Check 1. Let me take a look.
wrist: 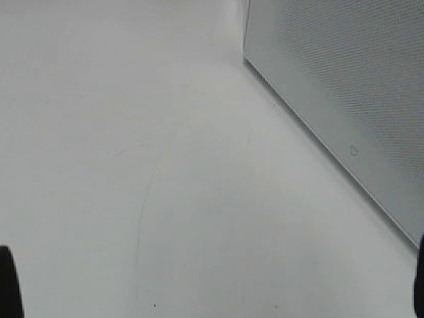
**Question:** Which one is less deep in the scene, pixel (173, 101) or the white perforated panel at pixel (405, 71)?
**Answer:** The white perforated panel at pixel (405, 71).

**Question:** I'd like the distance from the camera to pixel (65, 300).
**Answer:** 36.7 cm.

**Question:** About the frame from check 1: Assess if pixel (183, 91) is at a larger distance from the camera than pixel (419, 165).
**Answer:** Yes.

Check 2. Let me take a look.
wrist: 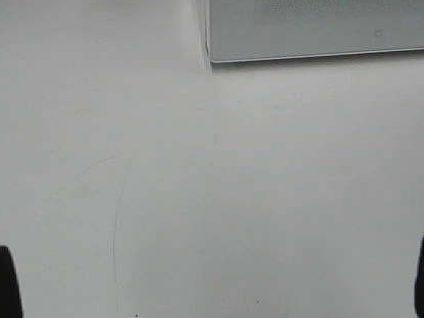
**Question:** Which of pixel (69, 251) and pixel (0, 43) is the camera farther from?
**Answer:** Pixel (0, 43).

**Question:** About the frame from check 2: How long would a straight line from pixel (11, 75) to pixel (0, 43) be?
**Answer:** 6.2 cm.

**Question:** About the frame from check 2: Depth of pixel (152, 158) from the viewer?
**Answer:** 47.3 cm.

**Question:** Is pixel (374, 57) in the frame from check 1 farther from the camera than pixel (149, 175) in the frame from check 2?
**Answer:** No.

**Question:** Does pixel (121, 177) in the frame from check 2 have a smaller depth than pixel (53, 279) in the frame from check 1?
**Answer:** No.

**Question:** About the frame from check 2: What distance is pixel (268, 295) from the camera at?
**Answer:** 38.3 cm.

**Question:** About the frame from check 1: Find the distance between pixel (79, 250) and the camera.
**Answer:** 39.4 cm.

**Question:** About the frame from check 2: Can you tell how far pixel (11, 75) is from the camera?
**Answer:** 55.6 cm.

